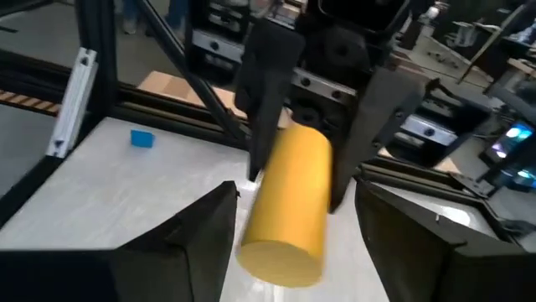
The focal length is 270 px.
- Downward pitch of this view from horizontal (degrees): 39°
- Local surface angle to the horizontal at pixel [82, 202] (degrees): 0°
